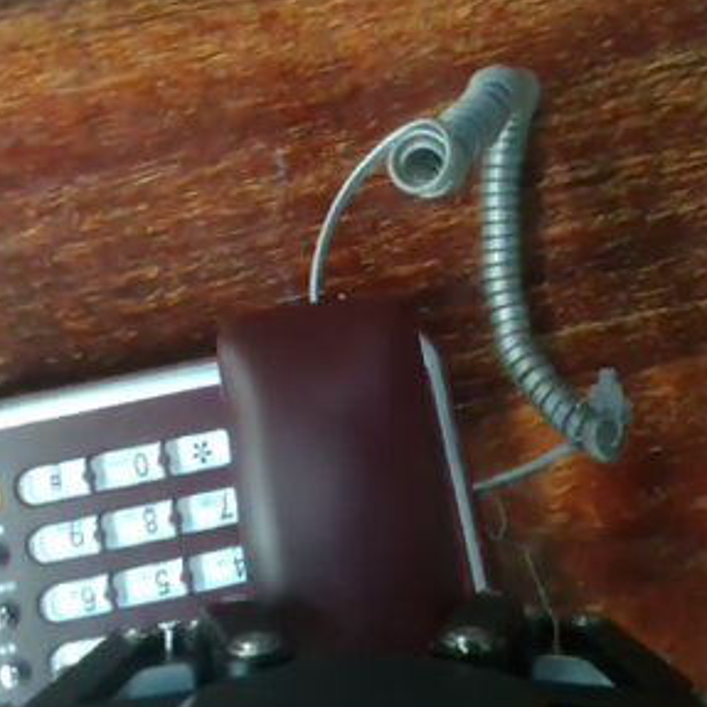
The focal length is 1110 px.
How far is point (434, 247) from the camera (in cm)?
36.7
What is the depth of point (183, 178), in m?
0.363
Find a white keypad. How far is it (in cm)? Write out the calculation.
Pixel: (55, 484)
Opposite edges: (18, 489), (83, 476)
Span in the image = √((83 − 18)² + (489 − 476)²) = 66 px
True span ≈ 2.1 cm
Distance from the camera = focal length × true span ÷ span in the image = 1110 × 2.1 ÷ 66 = 35.3 cm
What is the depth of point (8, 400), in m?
0.348
